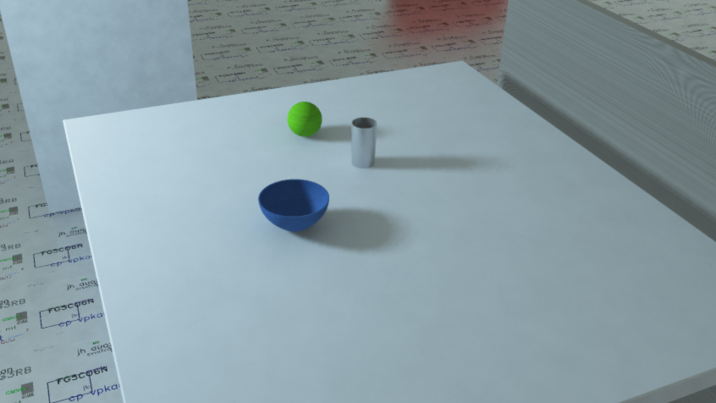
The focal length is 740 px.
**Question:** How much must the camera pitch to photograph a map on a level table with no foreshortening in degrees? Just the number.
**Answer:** 57

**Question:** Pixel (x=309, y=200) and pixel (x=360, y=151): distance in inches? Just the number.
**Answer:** 5.5

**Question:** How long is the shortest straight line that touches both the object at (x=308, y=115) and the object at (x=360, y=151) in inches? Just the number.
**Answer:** 3.3

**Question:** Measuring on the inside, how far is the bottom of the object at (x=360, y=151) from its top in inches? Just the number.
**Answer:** 2.4

